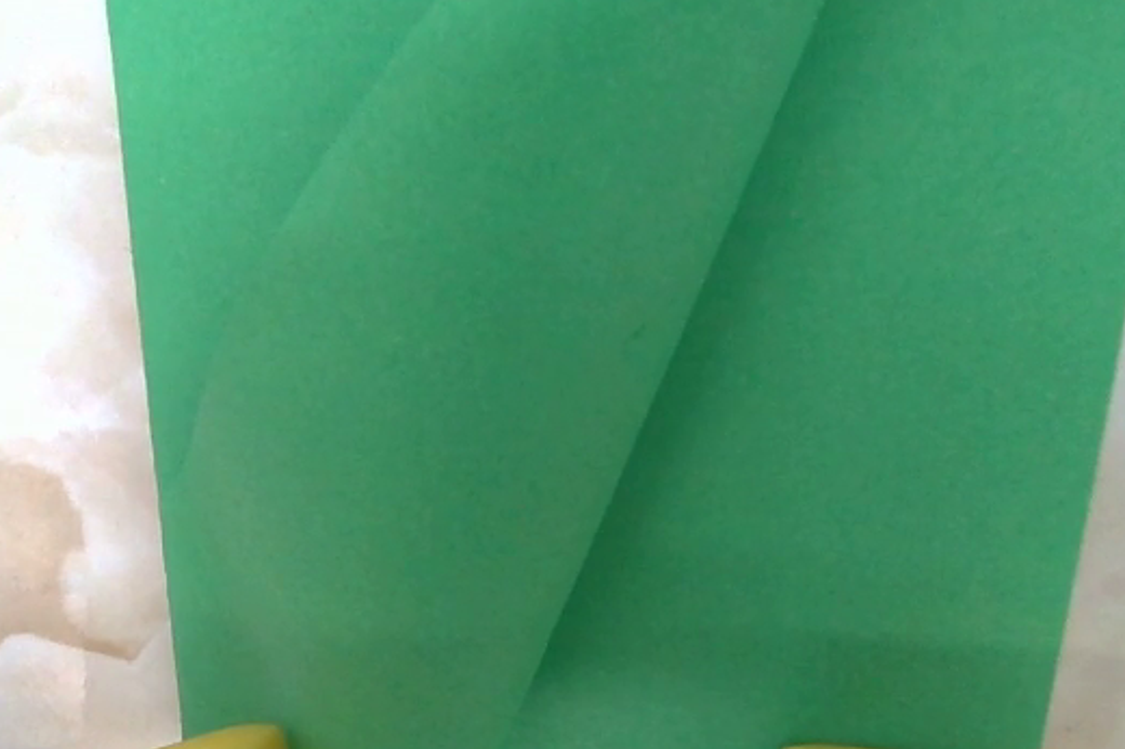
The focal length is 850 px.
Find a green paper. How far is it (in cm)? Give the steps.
Pixel: (440, 154)
Endpoints: (154, 435), (1097, 435)
Apparent span = 1097 - 154 = 943 px
Actual span ~ 9.2 cm
Depth = focal length * actual span / apparent span = 850 * 9.2 / 943 = 8.3 cm
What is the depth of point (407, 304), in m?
0.08
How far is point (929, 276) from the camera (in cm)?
7.3
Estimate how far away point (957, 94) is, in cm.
6.9
